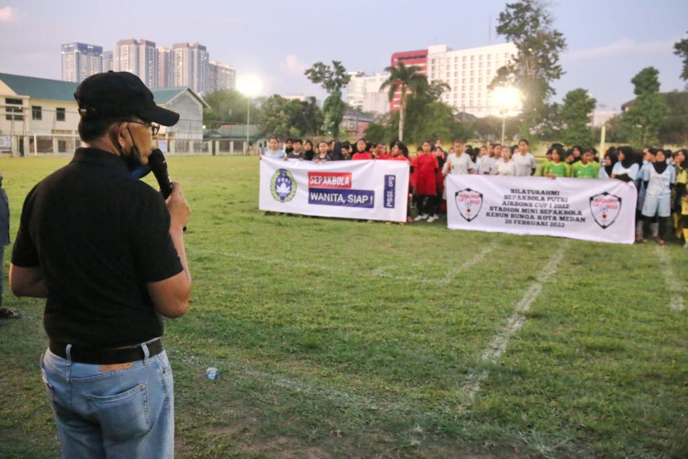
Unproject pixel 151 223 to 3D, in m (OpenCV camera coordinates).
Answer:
(-0.54, -0.02, 1.60)

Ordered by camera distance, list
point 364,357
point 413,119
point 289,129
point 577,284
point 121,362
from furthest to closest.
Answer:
1. point 289,129
2. point 413,119
3. point 577,284
4. point 364,357
5. point 121,362

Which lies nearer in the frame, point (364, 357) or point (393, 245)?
point (364, 357)

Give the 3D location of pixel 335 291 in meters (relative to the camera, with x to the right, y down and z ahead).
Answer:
(-0.09, 0.70, 6.41)

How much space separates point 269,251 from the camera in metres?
8.70

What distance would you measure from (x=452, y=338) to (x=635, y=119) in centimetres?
5382

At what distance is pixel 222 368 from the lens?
424 centimetres

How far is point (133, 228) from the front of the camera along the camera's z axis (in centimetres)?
159

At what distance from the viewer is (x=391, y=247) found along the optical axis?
9289mm

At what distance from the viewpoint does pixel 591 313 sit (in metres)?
5.80

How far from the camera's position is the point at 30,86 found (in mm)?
51250

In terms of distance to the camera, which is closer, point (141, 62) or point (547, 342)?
point (547, 342)

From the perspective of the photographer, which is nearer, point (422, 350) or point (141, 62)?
point (422, 350)

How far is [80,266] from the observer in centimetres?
164

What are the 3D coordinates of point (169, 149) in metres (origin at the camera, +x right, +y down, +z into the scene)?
(-16.88, -7.74, 54.84)

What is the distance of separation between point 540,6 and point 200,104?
39.8 metres

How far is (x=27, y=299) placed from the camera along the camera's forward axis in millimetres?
5871

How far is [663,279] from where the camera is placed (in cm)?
748

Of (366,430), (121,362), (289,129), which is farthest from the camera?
(289,129)

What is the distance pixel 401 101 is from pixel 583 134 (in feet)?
60.1

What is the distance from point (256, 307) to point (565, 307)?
3.23 metres

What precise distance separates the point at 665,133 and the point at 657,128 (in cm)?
535

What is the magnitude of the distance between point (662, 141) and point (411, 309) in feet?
189
